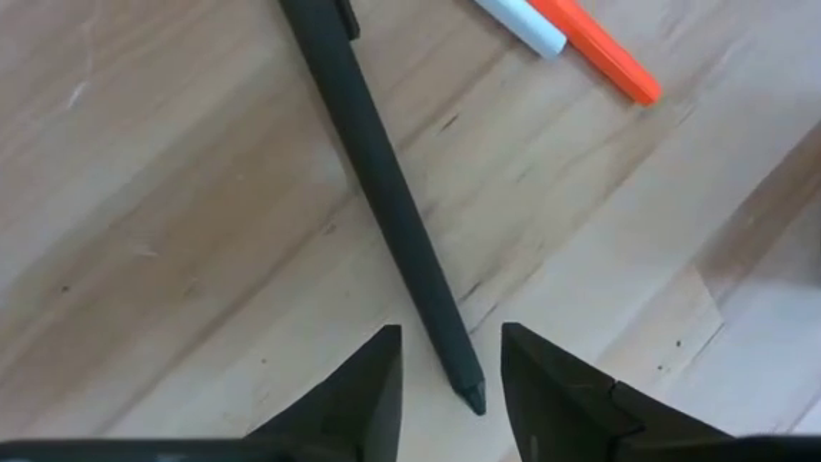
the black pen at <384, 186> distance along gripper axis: 1.0cm.
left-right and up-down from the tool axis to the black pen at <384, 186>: Left: 1.6cm; up: 3.4cm.
